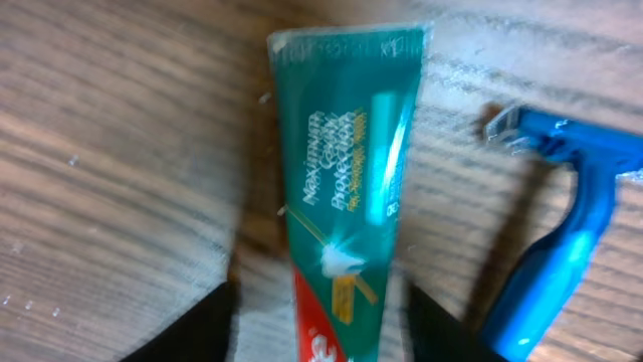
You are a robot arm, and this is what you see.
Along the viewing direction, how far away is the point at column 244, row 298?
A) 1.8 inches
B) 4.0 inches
B)
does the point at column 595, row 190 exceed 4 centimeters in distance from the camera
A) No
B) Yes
B)
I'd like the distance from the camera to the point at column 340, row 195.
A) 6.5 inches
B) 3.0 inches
B)
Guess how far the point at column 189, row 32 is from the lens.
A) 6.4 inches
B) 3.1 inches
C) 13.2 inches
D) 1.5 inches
B)
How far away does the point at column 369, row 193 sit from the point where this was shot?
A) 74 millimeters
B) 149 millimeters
A)
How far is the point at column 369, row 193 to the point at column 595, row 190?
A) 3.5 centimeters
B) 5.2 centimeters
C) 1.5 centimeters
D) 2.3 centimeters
B)
